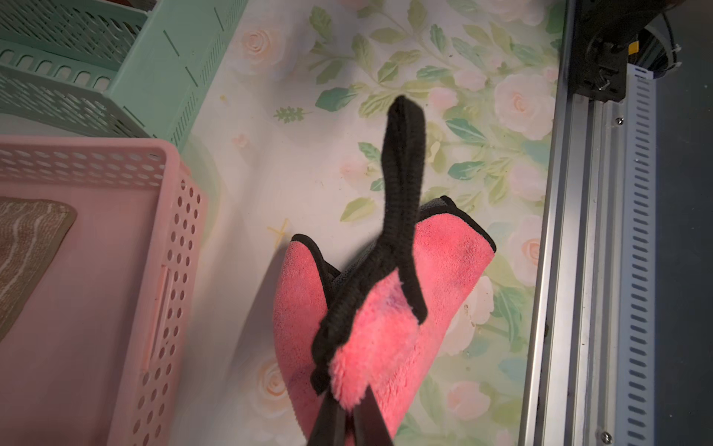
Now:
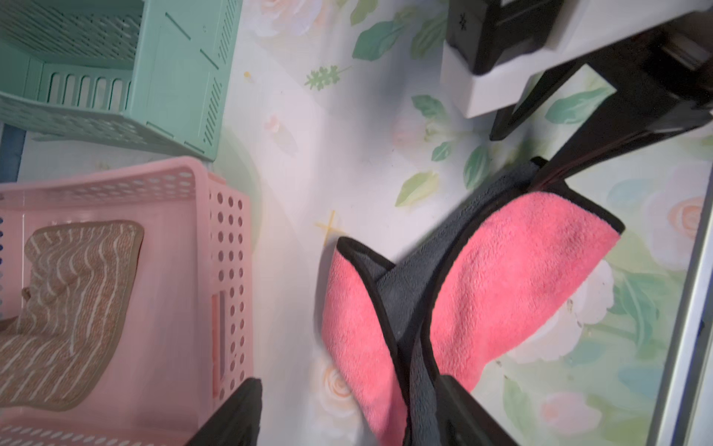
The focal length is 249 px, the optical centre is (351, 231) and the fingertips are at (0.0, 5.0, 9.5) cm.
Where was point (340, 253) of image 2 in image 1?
[298, 241]
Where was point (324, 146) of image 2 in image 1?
[284, 166]
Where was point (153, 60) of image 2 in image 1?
[144, 59]
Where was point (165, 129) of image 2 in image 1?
[139, 118]
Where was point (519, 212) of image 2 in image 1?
[435, 227]
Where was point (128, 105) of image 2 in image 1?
[110, 87]
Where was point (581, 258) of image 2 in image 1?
[473, 264]
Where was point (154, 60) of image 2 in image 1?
[144, 60]
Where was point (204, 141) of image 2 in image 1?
[171, 140]
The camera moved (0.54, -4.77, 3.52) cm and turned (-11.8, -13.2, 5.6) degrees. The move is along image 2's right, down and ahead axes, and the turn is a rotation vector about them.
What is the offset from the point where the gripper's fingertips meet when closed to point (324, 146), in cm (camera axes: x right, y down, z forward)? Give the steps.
Same point in image 1: (284, 166)
Lens distortion: small
Without the rotation = (284, 166) rotated by (11.8, 13.2, -5.6) degrees = (332, 115)
Disparity in y = 115 − 146 = -31 px
Pixels from centre = 115 − 231 = -116 px
Depth = (focal length × move down − pixels from centre × move ahead) ÷ disparity = (249 × (-4.77) − (-116) × 3.52) ÷ (-31) = (-1187.73 − (-408.32)) ÷ (-31) = -779.41 ÷ (-31) = 25.1 cm
Right of the camera ≈ -2.7 cm
Down from the camera ≈ -8.0 cm
From the fingertips = (right, down, depth) − fingertips = (-2.7, -8.0, 25.1) − (0.0, 5.0, 9.5) = (-2.7, -13.0, 15.6) cm
Would the fingertips close on that exact spot? no
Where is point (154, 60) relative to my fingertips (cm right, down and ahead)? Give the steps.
Same point in image 1: (144, 60)
Lens distortion: small, but non-square pixels can throw off triangulation
Depth by eye ≈ 18.3 cm
Right of the camera ≈ -14.5 cm
Down from the camera ≈ -11.8 cm
From the fingertips = (right, down, depth) − fingertips = (-14.5, -11.8, 18.3) − (0.0, 5.0, 9.5) = (-14.5, -16.8, 8.8) cm
Would the fingertips close on that exact spot? no
